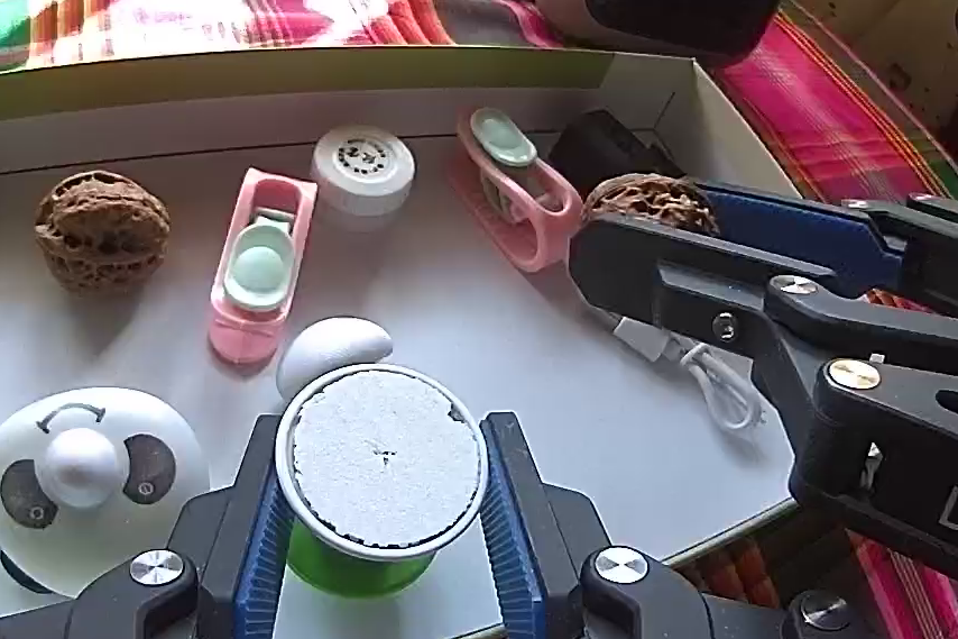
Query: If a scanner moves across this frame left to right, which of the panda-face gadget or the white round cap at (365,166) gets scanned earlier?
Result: The panda-face gadget.
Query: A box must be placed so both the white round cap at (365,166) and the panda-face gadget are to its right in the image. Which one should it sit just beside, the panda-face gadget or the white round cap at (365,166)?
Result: The panda-face gadget.
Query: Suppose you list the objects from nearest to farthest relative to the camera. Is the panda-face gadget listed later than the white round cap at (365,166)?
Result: No.
